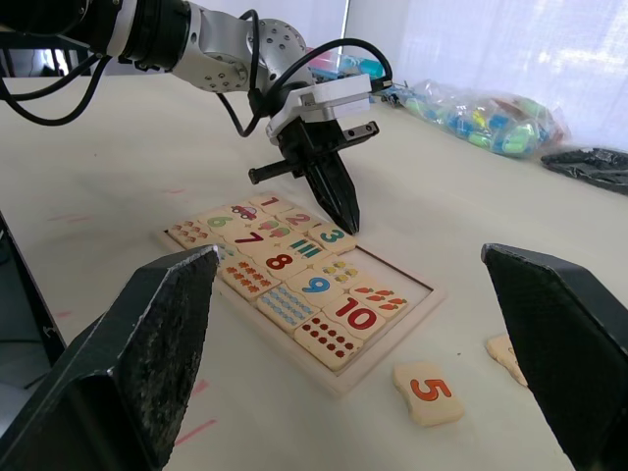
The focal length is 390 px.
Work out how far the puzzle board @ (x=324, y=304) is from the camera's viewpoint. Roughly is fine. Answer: Approximately 10 in
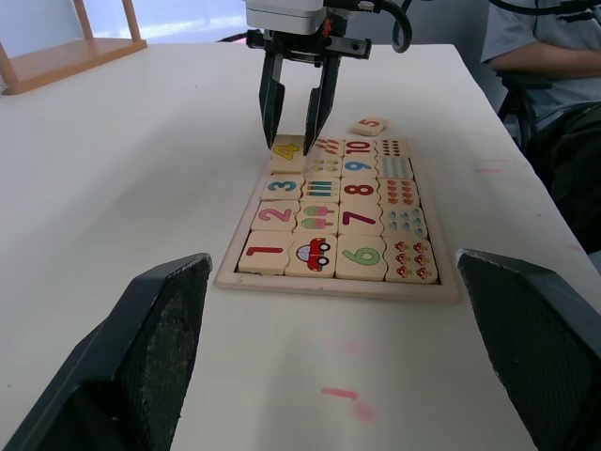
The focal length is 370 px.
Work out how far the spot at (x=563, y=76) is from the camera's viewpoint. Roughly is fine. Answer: Approximately 40 in
